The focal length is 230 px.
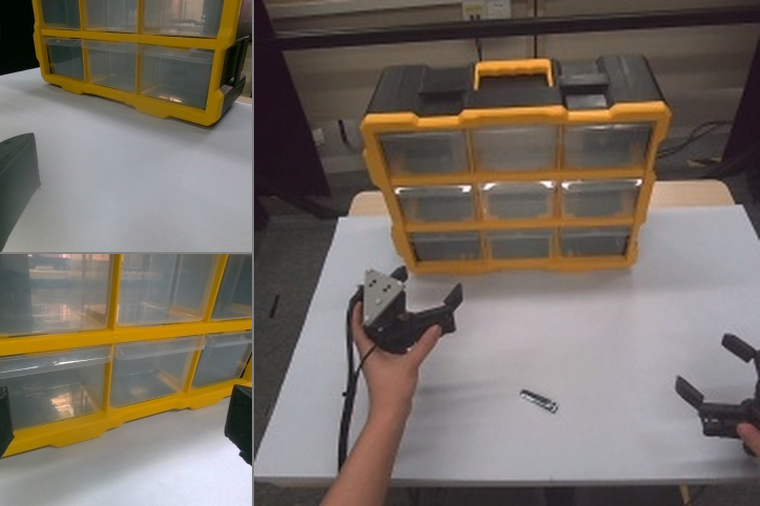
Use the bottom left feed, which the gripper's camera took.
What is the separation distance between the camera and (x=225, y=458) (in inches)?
10.10

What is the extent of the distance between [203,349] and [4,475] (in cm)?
24.7

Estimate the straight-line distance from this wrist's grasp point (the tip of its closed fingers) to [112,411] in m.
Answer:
0.147

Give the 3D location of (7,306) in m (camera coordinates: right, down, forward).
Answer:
(-0.088, -0.054, 0.158)

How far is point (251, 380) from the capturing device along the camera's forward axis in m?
0.372

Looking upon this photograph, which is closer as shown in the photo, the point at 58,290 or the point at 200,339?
the point at 58,290

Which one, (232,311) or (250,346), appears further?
(250,346)

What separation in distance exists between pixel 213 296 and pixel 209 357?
0.082 metres

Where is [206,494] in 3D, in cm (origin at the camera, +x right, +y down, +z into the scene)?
(7.0, 10.2, 21.1)

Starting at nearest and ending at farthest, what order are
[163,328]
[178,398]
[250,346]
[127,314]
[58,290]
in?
[58,290]
[127,314]
[163,328]
[178,398]
[250,346]

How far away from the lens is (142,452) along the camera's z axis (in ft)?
0.800

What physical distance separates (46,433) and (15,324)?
106 mm

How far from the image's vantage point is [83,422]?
0.235 m

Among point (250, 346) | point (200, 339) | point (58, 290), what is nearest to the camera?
point (58, 290)

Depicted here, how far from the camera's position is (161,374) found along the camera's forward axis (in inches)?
11.10

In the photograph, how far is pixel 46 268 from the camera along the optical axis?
16.0 centimetres

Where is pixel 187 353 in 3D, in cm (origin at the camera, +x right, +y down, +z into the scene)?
(7.2, -3.2, 28.5)

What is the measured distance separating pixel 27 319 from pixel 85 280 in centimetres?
5.6

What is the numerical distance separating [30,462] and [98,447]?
0.069 meters

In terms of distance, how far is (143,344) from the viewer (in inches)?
9.19

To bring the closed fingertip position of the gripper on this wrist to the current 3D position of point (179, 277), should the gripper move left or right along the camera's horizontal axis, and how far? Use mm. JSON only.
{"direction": "right", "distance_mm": 56}

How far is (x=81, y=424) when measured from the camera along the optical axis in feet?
0.759

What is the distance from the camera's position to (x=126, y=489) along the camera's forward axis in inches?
7.93

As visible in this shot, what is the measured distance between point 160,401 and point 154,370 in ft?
0.144

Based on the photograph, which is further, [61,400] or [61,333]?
[61,400]

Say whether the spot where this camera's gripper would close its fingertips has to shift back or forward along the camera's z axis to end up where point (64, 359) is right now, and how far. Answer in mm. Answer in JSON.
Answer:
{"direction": "forward", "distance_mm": 78}

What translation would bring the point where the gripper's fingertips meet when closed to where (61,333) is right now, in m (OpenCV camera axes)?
(-0.050, -0.046, 0.075)
